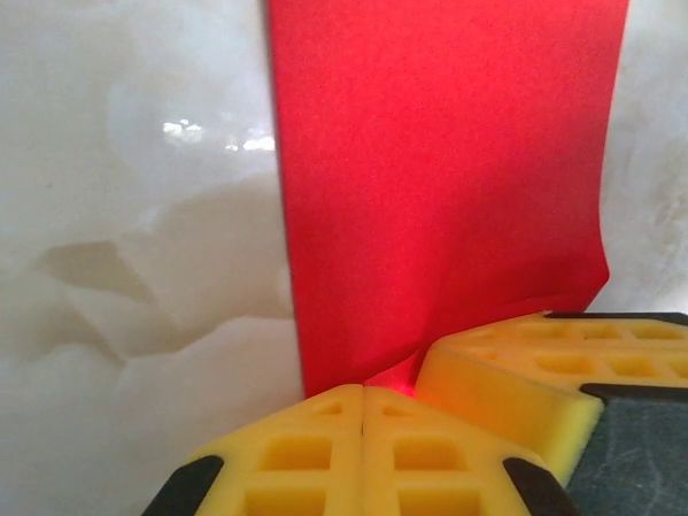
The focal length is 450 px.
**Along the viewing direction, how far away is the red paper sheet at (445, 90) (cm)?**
About 9.0cm

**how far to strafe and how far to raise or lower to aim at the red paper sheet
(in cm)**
1.6cm to the right / 6.0cm up

